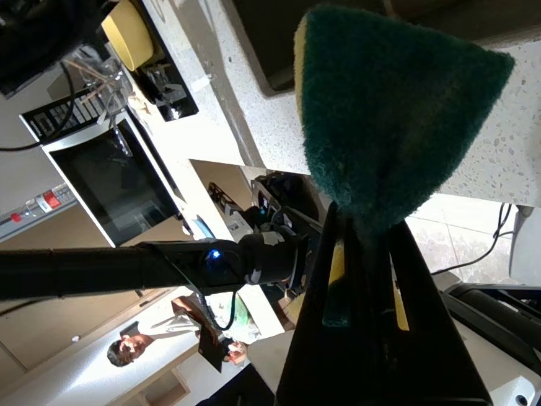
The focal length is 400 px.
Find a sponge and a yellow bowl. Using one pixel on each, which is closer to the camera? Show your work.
Sponge: at (399, 84), depth ≈ 9.3 cm
Yellow bowl: at (123, 25), depth ≈ 64.8 cm
Depths: 9.3 < 64.8
Answer: sponge
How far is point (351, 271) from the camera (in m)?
0.098
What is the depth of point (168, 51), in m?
0.672
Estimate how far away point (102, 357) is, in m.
2.920
